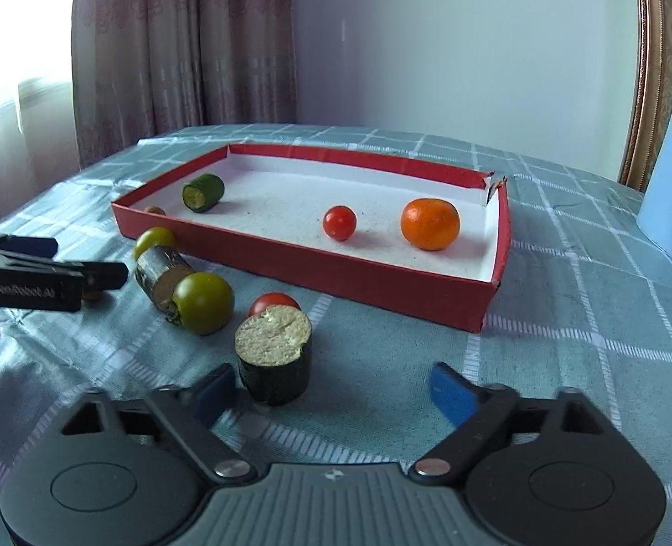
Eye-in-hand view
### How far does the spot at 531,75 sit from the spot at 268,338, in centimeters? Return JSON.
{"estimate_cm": 108.5}

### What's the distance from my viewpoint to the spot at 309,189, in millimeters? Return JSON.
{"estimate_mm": 344}

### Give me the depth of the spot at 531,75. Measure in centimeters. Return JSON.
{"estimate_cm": 77.8}

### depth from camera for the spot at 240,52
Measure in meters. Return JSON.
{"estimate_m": 1.033}

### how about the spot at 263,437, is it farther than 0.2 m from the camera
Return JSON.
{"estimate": false}

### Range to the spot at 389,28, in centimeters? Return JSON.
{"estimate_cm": 94.4}

